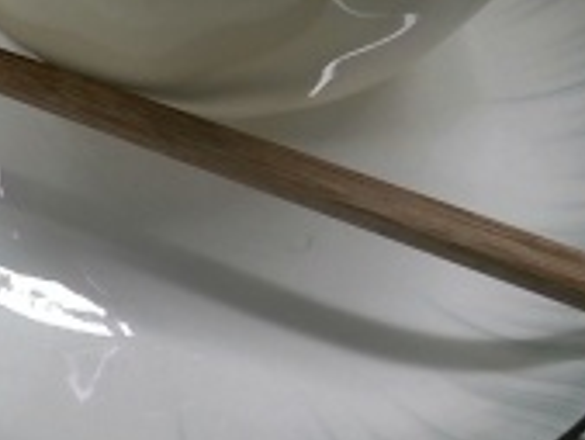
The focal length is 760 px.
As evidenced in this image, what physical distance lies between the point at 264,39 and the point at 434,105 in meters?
0.060

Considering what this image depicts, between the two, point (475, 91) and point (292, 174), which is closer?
point (292, 174)

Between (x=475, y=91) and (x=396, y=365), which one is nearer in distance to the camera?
(x=396, y=365)

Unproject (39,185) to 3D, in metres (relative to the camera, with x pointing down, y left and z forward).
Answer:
(-0.006, 0.045, 0.129)

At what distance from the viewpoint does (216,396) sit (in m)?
0.113

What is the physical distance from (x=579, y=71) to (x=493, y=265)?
0.068 meters

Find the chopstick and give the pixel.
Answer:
[46,88]

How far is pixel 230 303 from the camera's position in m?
0.122

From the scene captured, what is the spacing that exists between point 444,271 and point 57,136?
72 millimetres

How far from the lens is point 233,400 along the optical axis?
11.3 cm

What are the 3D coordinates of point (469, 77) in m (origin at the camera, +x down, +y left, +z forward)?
(-0.026, -0.033, 0.148)

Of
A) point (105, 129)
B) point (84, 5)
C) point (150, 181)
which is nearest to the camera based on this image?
point (84, 5)

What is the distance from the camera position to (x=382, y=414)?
0.110 m

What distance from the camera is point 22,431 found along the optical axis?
0.341 feet

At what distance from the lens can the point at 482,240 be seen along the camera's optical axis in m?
0.088

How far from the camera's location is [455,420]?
104 mm

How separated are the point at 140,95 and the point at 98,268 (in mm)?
32

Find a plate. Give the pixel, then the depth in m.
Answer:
[133,424], 0.108 m

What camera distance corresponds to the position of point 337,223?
0.131m
